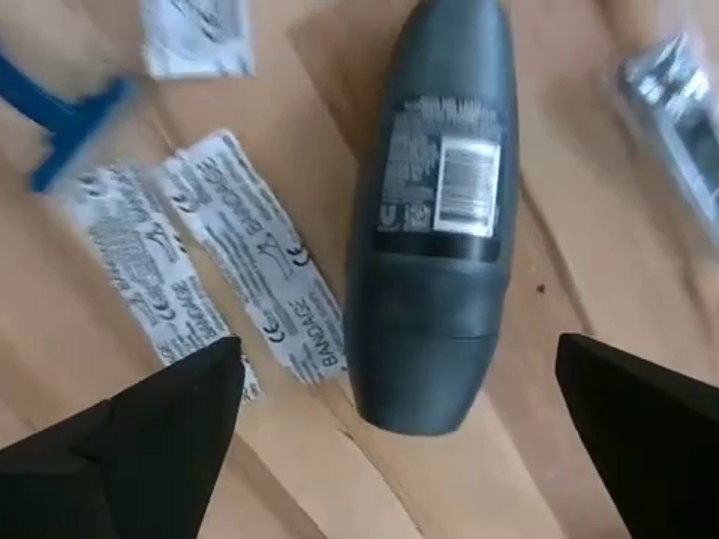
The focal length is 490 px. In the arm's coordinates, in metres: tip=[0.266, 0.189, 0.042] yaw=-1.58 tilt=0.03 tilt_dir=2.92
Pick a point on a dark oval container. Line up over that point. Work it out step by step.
Dark oval container: at (432, 225)
Where the gripper would land: (404, 307)
Error right in the image ≈ 0.007 m
Error up in the image ≈ 0.021 m
Image right, in the arm's axes = (cos(yaw), sin(yaw)) = (cos(-1.58), sin(-1.58)) = (-0.009, -1.000)
Image up, in the arm's axes = (-sin(yaw), cos(yaw)) = (1.000, -0.009)
Move = error right × image right + error up × image up = 0.007 × (-0.009, -1.000) + 0.021 × (1.000, -0.009) = (0.021, -0.007) m
Goal = tip + move = (0.266, 0.189) + (0.021, -0.007) = (0.287, 0.182) m
Length of the move = √(0.021² + (-0.007)²) = 0.022 m
Lined up before the move (within 0.02 m)? 0.022 ≥ 0.02, so no
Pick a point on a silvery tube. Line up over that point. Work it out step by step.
Silvery tube: at (706, 142)
Where the gripper would land: (404, 307)
Error right in the image ≈ 0.091 m
Error up in the image ≈ 0.039 m
Image right, in the arm's axes = (cos(yaw), sin(yaw)) = (cos(-1.58), sin(-1.58)) = (-0.009, -1.000)
Image up, in the arm's axes = (-sin(yaw), cos(yaw)) = (1.000, -0.009)
Move = error right × image right + error up × image up = 0.091 × (-0.009, -1.000) + 0.039 × (1.000, -0.009) = (0.038, -0.091) m
Goal = tip + move = (0.266, 0.189) + (0.038, -0.091) = (0.304, 0.098) m
Length of the move = √(0.038² + (-0.091)²) = 0.099 m
Lined up before the move (within 0.02 m)? 0.099 ≥ 0.02, so no
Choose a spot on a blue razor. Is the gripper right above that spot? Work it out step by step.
Blue razor: at (32, 98)
Where the gripper would land: (404, 307)
Error right in the image ≈ -0.095 m
Error up in the image ≈ 0.052 m
Image right, in the arm's axes = (cos(yaw), sin(yaw)) = (cos(-1.58), sin(-1.58)) = (-0.009, -1.000)
Image up, in the arm's axes = (-sin(yaw), cos(yaw)) = (1.000, -0.009)
Move = error right × image right + error up × image up = -0.095 × (-0.009, -1.000) + 0.052 × (1.000, -0.009) = (0.053, 0.095) m
Goal = tip + move = (0.266, 0.189) + (0.053, 0.095) = (0.319, 0.284) m
Length of the move = √(0.053² + 0.095²) = 0.109 m
Lined up (within 0.02 m)? 0.109 ≥ 0.02, so no
